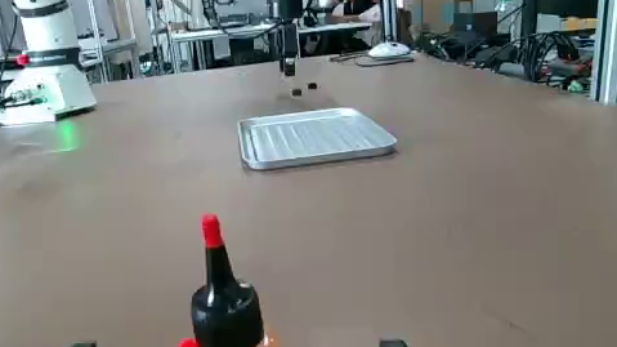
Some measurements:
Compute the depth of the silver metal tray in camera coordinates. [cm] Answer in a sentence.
From the viewpoint of this photo, the silver metal tray is 72.7 centimetres away.
